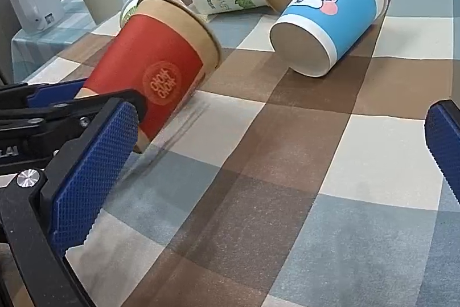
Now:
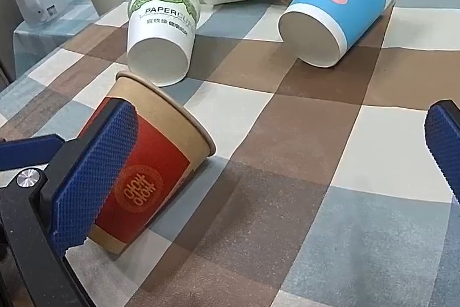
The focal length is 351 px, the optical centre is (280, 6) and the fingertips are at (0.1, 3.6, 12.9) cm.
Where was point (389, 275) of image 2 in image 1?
[371, 281]
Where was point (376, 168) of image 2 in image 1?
[364, 176]
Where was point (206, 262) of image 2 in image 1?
[197, 267]
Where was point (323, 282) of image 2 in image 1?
[308, 287]
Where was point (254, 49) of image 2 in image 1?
[246, 59]
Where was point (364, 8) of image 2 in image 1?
[353, 19]
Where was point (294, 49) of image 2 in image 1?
[285, 59]
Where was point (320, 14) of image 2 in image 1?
[310, 25]
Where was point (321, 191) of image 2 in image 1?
[308, 198]
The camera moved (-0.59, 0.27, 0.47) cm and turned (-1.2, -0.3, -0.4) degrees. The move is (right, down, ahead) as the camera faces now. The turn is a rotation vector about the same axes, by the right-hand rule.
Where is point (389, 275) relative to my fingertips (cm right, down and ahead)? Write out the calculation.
Same point in image 1: (371, 281)
Lens distortion: too large to triangulate
Depth by eye ≈ 11.6 cm
Right of the camera ≈ 4.8 cm
Down from the camera ≈ 12.0 cm
Offset = (right, down, depth) - fingertips = (4.8, 12.0, 11.6) - (0.1, 3.6, 12.9) = (4.7, 8.4, -1.3) cm
Is that point where the fingertips would close? no
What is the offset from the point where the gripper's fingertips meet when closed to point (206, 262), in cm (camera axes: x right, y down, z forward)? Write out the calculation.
Same point in image 1: (197, 267)
Lens distortion: too large to triangulate
Depth by eye ≈ 14.1 cm
Right of the camera ≈ -3.8 cm
Down from the camera ≈ 13.1 cm
Offset = (right, down, depth) - fingertips = (-3.8, 13.1, 14.1) - (0.1, 3.6, 12.9) = (-3.9, 9.5, 1.2) cm
Is that point where the fingertips would close? no
